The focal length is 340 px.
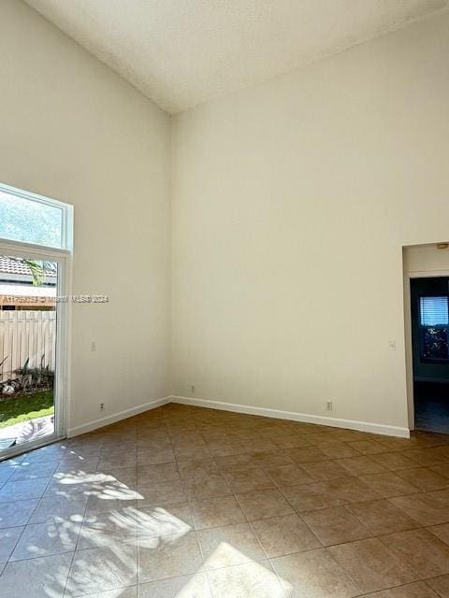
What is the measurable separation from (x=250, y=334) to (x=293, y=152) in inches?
107

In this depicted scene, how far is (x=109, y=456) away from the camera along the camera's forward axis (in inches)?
142

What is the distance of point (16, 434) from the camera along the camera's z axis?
148 inches

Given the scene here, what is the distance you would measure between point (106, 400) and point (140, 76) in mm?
4686

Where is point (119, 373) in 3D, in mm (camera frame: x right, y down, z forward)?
(-1505, 1063, 4855)

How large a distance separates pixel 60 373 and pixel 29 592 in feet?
8.48

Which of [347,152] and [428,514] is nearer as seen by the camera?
[428,514]

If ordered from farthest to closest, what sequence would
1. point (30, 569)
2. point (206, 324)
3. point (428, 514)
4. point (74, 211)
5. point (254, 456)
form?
point (206, 324) > point (74, 211) > point (254, 456) > point (428, 514) > point (30, 569)

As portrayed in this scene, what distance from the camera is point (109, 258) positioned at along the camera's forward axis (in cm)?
476

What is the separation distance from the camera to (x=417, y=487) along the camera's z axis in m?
2.95

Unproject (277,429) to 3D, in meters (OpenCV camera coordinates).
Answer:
(0.69, 1.70, 4.43)

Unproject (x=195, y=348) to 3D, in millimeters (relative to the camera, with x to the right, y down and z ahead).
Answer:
(-487, 827, 5613)

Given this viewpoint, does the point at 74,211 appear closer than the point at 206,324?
Yes

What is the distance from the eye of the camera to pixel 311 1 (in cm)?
381

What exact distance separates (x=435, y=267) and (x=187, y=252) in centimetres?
361

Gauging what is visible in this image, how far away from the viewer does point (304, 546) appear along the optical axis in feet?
7.21

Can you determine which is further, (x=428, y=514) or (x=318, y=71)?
(x=318, y=71)

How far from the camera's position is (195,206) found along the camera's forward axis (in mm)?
5711

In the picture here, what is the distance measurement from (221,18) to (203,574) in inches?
209

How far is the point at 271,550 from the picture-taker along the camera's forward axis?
2160mm

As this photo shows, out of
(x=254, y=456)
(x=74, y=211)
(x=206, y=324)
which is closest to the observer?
(x=254, y=456)

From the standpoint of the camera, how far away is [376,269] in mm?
4309

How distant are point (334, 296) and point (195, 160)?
10.7ft
